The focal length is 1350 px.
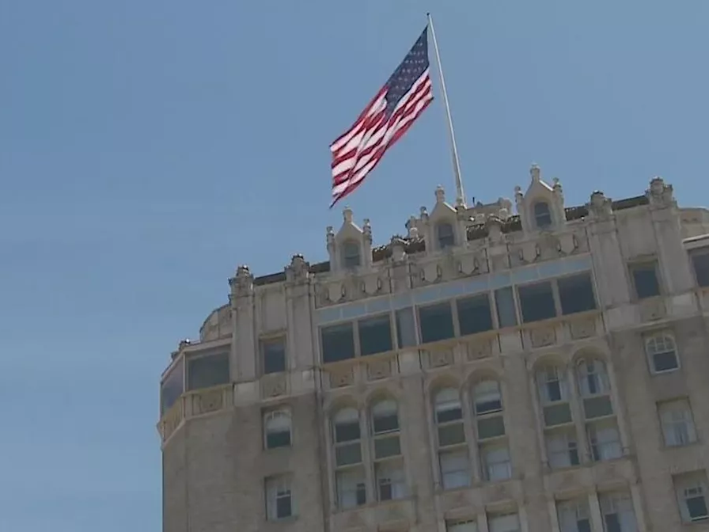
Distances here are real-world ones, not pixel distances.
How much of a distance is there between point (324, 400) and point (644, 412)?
14551 mm

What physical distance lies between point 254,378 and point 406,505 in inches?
398

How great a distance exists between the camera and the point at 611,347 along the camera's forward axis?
59543mm

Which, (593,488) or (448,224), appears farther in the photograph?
(448,224)

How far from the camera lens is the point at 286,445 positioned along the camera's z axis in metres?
61.6

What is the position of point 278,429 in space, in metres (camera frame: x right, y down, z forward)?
(-3.54, 7.57, 62.35)

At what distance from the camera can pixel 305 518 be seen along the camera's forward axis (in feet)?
194

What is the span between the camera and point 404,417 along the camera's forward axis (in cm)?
6087

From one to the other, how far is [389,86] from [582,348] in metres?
16.9

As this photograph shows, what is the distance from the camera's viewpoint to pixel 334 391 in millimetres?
62525

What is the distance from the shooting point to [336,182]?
65.2m

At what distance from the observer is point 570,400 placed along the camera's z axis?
59.1 meters

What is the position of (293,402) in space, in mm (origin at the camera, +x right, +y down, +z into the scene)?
(-2811, 6338, 62488)

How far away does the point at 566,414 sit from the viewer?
193ft

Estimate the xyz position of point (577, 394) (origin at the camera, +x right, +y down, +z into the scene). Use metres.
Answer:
(9.75, 5.63, 59.14)

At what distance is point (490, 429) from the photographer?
5966 centimetres

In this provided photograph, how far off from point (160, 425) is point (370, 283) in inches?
495

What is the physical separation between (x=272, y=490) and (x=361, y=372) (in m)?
6.79

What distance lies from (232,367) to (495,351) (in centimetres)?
1277
